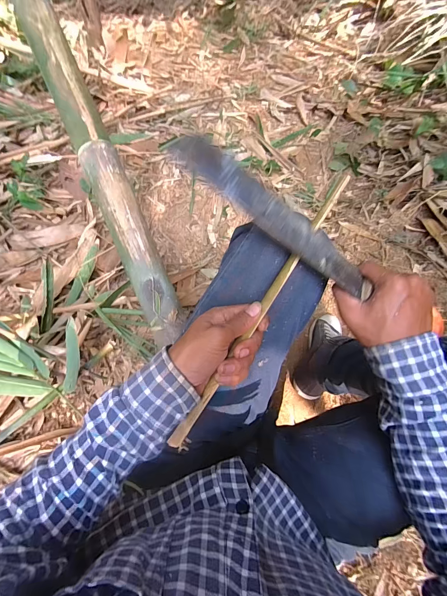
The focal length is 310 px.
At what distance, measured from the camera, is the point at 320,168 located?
135.3 cm

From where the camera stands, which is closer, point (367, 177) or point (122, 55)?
point (367, 177)

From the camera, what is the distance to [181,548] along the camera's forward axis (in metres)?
0.25

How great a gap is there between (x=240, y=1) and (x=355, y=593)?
2990 mm

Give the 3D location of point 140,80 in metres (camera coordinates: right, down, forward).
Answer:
(-0.443, -1.160, 1.636)

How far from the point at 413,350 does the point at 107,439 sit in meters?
0.31

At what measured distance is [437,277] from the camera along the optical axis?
85.3cm

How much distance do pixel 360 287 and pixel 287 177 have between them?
111.9 centimetres

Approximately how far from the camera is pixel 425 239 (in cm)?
94.3

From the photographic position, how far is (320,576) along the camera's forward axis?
28.5cm

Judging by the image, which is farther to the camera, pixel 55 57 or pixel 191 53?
pixel 191 53

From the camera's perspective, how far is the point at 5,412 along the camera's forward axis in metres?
0.60

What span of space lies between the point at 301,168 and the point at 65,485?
140.0 cm

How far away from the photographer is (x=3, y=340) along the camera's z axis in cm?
50.7

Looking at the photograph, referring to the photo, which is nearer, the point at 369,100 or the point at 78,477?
the point at 78,477

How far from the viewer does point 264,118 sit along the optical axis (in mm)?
1562

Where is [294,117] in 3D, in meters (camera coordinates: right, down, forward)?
(0.355, -0.908, 1.542)

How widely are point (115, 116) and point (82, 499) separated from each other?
1370 millimetres

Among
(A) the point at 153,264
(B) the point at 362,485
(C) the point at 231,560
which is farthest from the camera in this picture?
(A) the point at 153,264

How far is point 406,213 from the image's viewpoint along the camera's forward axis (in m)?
1.01

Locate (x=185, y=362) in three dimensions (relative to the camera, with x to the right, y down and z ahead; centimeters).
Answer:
(-3.5, 5.9, 28.2)

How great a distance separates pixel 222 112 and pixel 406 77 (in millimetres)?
844

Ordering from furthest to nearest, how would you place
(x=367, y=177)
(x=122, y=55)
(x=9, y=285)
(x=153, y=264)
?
(x=122, y=55)
(x=367, y=177)
(x=9, y=285)
(x=153, y=264)
